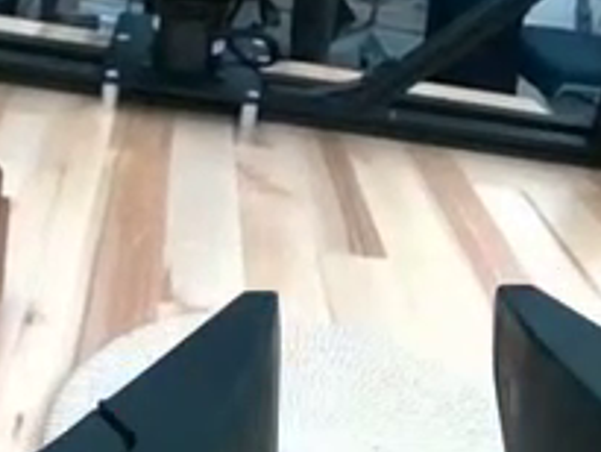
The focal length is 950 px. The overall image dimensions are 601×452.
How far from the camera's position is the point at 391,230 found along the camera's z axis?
60.3cm

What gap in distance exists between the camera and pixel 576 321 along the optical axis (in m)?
0.095

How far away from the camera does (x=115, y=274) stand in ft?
1.608

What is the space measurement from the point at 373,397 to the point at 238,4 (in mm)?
388

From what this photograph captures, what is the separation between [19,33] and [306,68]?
0.826 feet

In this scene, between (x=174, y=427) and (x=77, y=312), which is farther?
(x=77, y=312)

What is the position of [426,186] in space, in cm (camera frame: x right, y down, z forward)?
(9.1, -2.9, 68.5)

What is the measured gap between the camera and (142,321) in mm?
455

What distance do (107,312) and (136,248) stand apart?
70 mm

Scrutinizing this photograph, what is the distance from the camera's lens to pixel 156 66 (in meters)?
0.731

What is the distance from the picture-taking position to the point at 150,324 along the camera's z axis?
45.6 centimetres

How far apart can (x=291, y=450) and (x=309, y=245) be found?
0.199 metres

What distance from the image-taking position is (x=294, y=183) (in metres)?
0.646

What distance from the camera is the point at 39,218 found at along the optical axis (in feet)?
1.734

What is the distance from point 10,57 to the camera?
28.50 inches

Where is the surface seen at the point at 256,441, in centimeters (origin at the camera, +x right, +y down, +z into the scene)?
(-0.4, 1.9, 8.6)

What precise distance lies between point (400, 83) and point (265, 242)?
24.9 centimetres

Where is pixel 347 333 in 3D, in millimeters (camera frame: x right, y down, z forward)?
(23, 51, 467)

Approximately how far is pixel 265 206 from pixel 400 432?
9.01 inches
